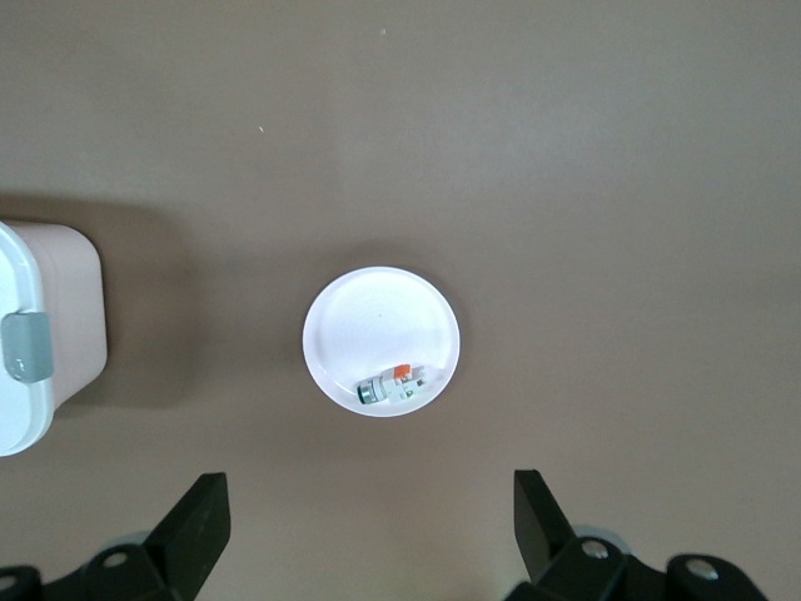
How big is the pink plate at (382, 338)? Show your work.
Actual size ≈ 18.5 cm
Edges: (302, 342), (459, 342)
Size in pixels = 459 - 302 = 157 px
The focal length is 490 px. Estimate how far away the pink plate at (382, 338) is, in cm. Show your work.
Distance = focal length · actual size / size in pixels = 490 · 18.5 / 157 = 57.7 cm
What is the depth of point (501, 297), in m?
0.569
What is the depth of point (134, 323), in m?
0.592
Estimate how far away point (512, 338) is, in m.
0.580
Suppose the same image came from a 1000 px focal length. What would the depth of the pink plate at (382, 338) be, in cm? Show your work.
Distance = focal length · actual size / size in pixels = 1000 · 18.5 / 157 = 117.8 cm
